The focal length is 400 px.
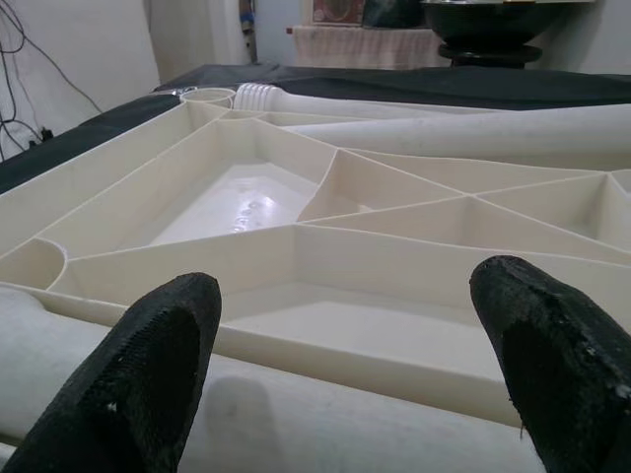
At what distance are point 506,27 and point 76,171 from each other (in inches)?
36.12

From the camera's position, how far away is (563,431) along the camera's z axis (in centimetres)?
6.5

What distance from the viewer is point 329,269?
0.618ft

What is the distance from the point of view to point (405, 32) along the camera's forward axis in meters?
1.061

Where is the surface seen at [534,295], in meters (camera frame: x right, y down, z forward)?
(0.042, 0.012, 0.076)

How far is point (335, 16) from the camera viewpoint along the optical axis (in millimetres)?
1077

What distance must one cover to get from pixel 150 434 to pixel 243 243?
116 millimetres

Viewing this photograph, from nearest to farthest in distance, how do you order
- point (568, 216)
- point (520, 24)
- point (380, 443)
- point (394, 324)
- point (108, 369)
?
1. point (108, 369)
2. point (380, 443)
3. point (394, 324)
4. point (568, 216)
5. point (520, 24)

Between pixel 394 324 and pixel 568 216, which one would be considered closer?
pixel 394 324

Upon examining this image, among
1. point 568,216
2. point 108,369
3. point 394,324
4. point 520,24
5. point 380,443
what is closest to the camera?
point 108,369

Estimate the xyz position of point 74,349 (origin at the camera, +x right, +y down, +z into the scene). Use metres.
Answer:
(-0.073, 0.036, 0.123)

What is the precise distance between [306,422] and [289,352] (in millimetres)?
27

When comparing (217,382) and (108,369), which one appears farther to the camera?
(217,382)

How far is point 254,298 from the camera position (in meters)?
0.189

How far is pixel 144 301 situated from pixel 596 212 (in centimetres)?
25.8

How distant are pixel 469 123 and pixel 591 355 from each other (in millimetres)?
221

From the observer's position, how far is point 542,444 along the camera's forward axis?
7.2cm

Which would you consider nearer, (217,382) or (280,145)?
(217,382)

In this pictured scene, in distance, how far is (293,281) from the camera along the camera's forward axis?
0.197 meters

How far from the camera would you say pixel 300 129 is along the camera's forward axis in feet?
0.994

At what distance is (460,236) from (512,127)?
0.309 ft

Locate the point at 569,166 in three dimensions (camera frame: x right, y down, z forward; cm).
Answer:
(16.2, -4.2, 25.1)

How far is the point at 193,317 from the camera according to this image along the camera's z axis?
0.272 ft
